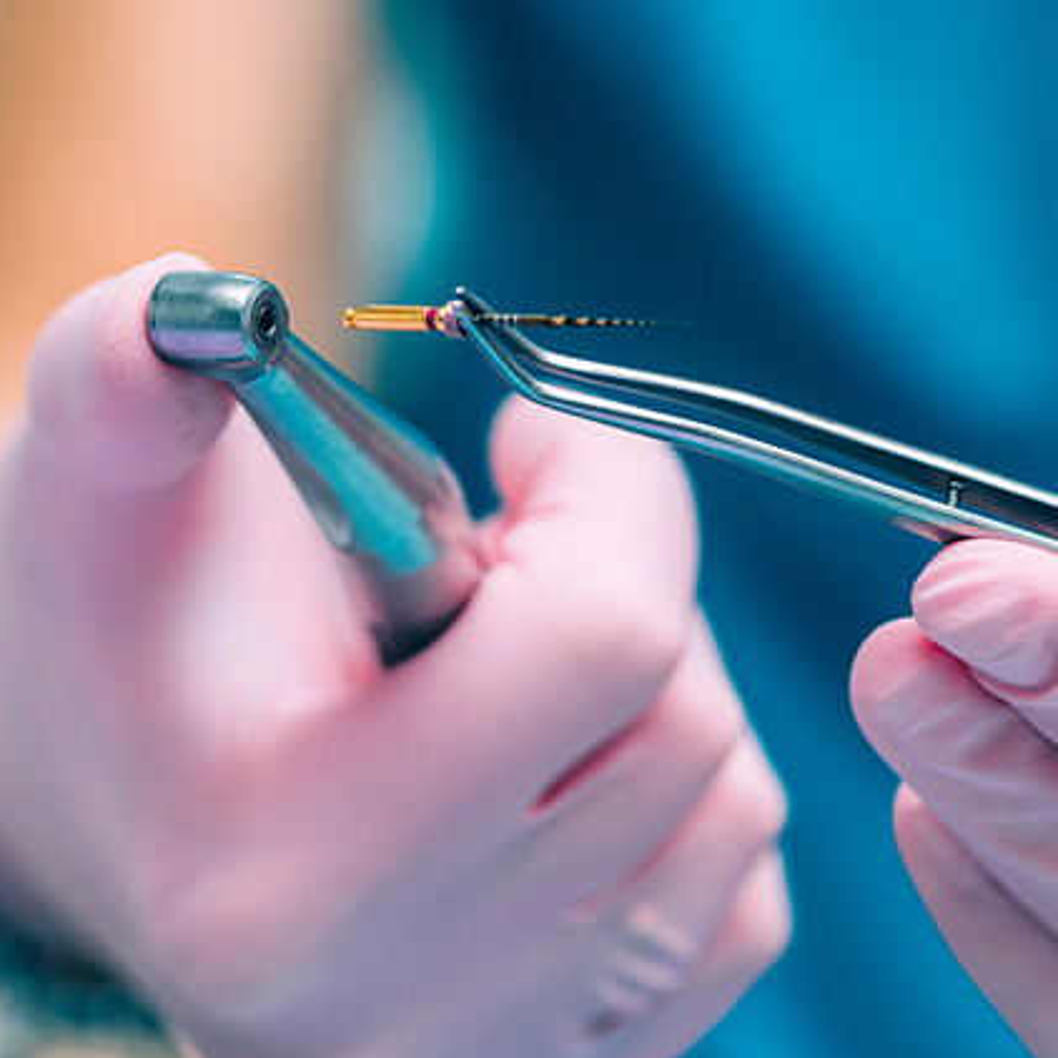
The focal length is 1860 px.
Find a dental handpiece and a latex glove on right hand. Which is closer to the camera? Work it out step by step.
Dental handpiece: at (332, 452), depth ≈ 16.2 cm
Latex glove on right hand: at (322, 778), depth ≈ 19.6 cm
Compare the depths: 16.2 < 19.6
Closer: dental handpiece
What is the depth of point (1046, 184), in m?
0.232
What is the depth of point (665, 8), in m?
0.273
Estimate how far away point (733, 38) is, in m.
0.268
